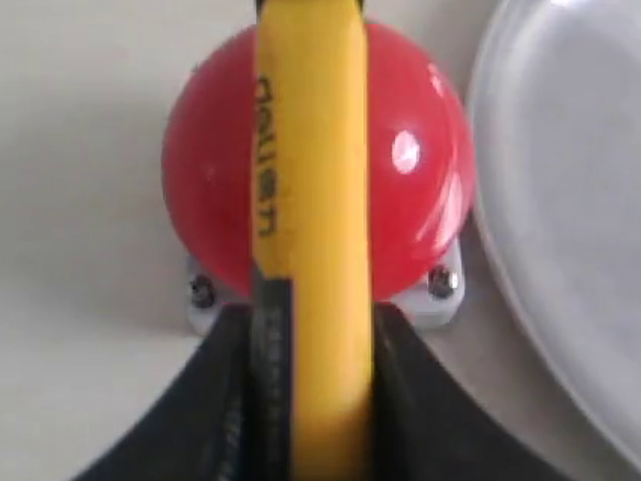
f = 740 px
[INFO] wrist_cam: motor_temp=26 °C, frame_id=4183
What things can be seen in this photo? A red dome on a pale base, a yellow and black bar, a pale curved dish-like object, dark gripper parts
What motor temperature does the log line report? 26 °C
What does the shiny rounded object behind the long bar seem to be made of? Glossy plastic
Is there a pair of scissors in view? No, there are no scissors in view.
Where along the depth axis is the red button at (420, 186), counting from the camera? 7.9 inches.
